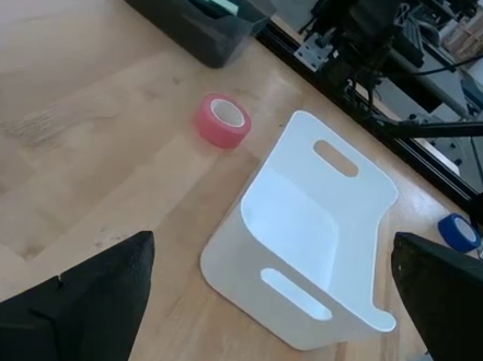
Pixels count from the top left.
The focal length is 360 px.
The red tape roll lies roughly 30.7 cm from the fingertips.
